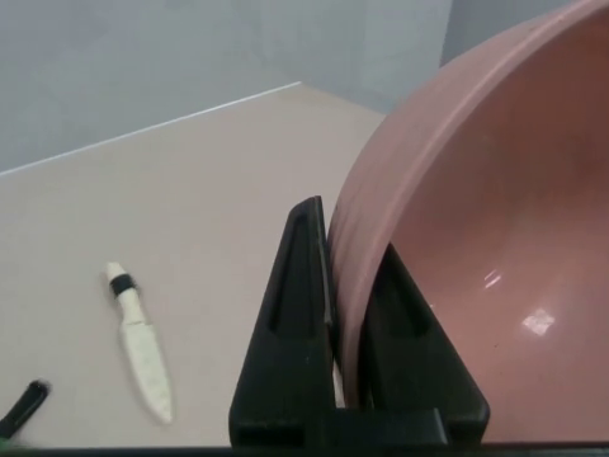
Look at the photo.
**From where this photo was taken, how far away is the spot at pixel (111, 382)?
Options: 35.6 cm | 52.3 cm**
35.6 cm

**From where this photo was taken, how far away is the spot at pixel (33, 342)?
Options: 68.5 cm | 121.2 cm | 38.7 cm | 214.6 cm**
38.7 cm

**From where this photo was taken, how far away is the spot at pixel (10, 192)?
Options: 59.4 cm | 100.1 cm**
59.4 cm

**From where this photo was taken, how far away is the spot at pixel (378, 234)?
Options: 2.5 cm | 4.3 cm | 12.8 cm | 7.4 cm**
7.4 cm

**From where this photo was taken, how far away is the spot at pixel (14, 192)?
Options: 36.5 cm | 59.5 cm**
59.5 cm

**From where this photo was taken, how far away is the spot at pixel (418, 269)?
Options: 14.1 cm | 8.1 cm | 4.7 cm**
14.1 cm

